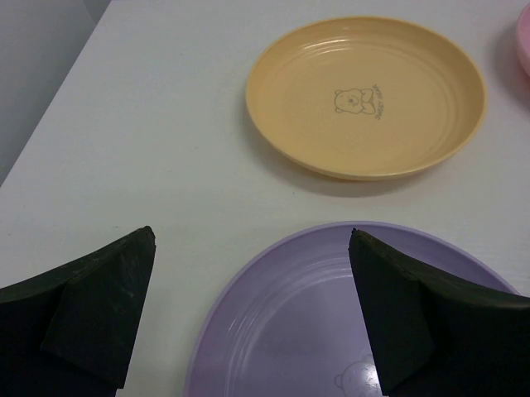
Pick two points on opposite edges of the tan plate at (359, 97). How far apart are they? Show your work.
Actual size ~ 19.4 cm
Opposite edges: (246, 98), (486, 98)
Apparent size = 486 - 246 = 240 px
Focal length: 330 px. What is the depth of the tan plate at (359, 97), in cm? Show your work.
Distance from the camera = focal length * actual size / apparent size = 330 * 19.4 / 240 = 26.7 cm
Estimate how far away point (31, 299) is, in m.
0.070
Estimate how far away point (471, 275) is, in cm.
19.2
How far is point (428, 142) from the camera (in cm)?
25.9
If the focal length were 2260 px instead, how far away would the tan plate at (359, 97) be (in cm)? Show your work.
Distance from the camera = focal length * actual size / apparent size = 2260 * 19.4 / 240 = 182.7 cm
